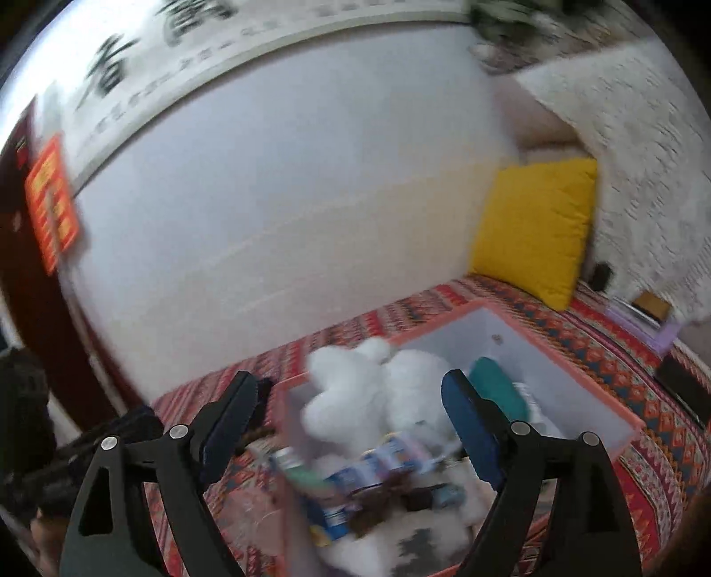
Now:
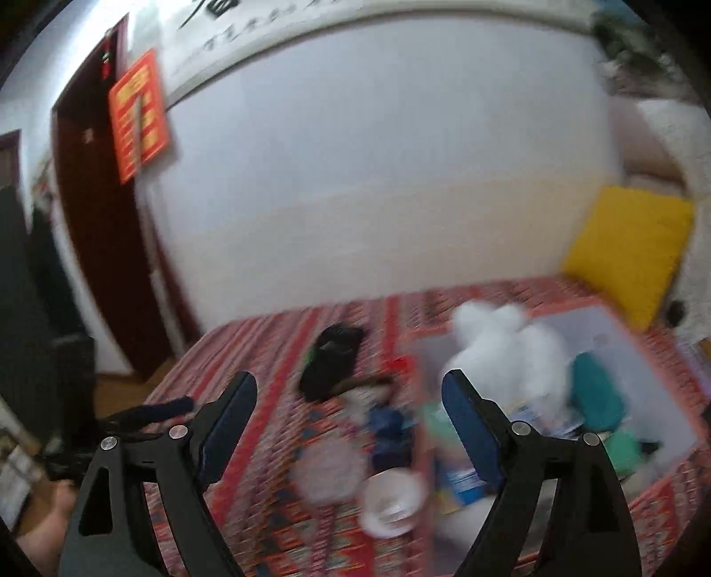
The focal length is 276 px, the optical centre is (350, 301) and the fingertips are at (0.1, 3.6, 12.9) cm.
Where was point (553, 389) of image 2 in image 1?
[427, 414]
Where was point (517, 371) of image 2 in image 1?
[379, 405]
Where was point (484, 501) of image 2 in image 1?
[350, 536]
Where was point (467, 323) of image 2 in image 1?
[321, 370]
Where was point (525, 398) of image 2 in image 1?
[392, 430]
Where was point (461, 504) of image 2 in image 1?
[331, 538]
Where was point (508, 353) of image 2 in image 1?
[363, 391]
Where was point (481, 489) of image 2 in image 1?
[347, 525]
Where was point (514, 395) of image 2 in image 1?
[379, 430]
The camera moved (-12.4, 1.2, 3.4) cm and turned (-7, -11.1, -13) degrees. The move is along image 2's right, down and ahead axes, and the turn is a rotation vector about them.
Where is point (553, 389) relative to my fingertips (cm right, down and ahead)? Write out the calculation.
Match in image 1: (427, 414)
Lens distortion: too large to triangulate
Depth by eye ≈ 24.5 cm
Right of the camera ≈ 23.5 cm
Down from the camera ≈ 10.3 cm
Offset = (right, down, depth) − fingertips = (23.5, 10.3, 24.5) − (0.1, 3.6, 12.9) = (23.4, 6.7, 11.6) cm
Would the fingertips close on that exact spot? no
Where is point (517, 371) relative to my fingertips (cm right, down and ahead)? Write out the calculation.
Match in image 1: (379, 405)
Lens distortion: too large to triangulate
Depth by eye ≈ 26.3 cm
Right of the camera ≈ 18.9 cm
Down from the camera ≈ 7.8 cm
Offset = (right, down, depth) − fingertips = (18.9, 7.8, 26.3) − (0.1, 3.6, 12.9) = (18.8, 4.2, 13.4) cm
Would the fingertips close on that exact spot? no
